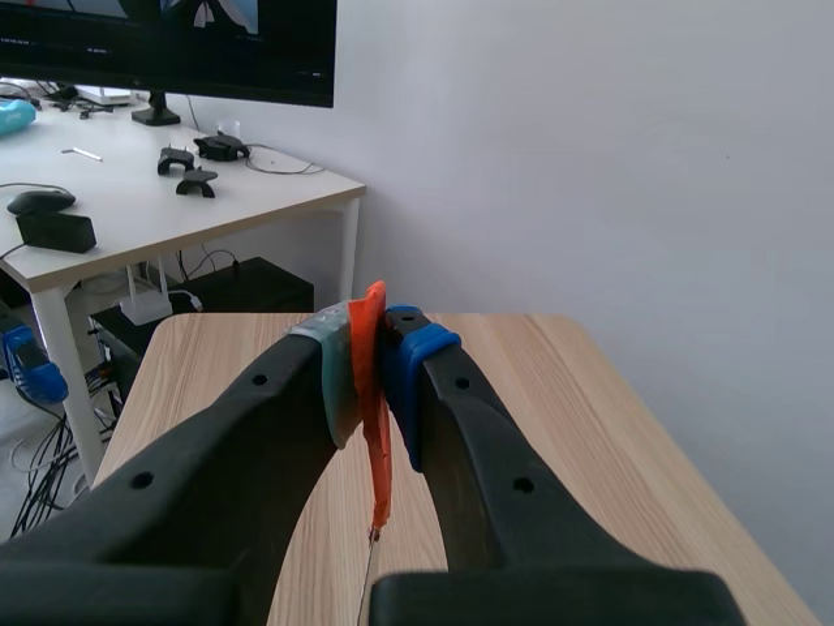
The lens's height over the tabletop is 39.9 centimetres.
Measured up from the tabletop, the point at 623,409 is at 0.0 centimetres.
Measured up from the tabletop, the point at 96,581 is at 35.5 centimetres.
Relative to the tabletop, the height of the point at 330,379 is 33.2 centimetres.
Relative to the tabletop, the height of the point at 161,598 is 35.6 centimetres.
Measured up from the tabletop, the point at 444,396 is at 34.5 centimetres.
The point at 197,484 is 34.7 centimetres above the tabletop.
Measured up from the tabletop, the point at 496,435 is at 34.8 centimetres.
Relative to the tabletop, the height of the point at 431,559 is 0.0 centimetres.
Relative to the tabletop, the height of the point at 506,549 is 35.2 centimetres.
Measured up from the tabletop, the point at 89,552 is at 35.0 centimetres.
